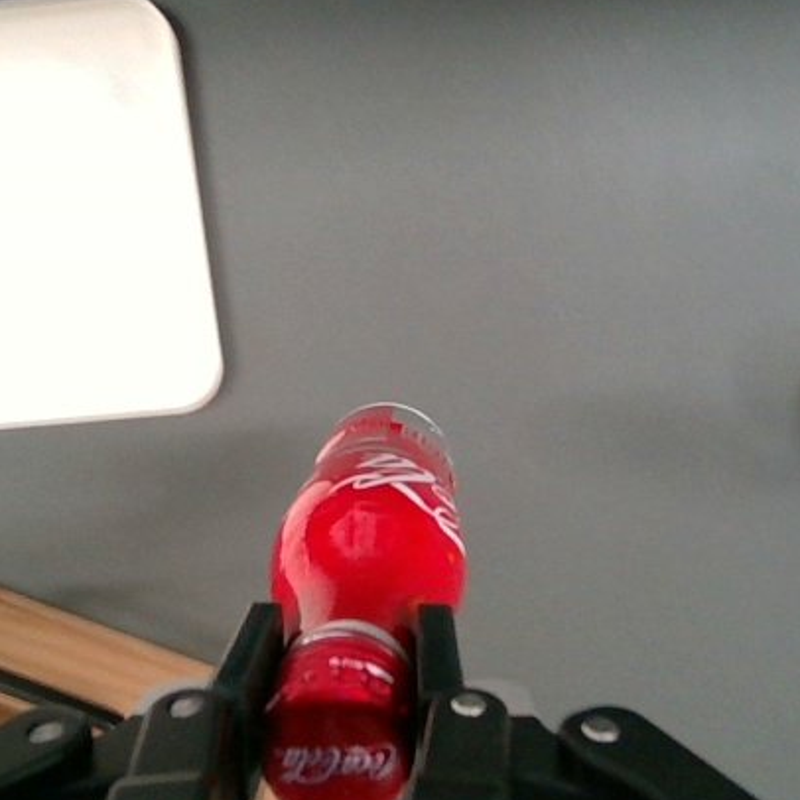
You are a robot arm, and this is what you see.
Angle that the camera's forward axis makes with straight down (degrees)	12 degrees
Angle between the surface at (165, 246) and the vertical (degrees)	89 degrees
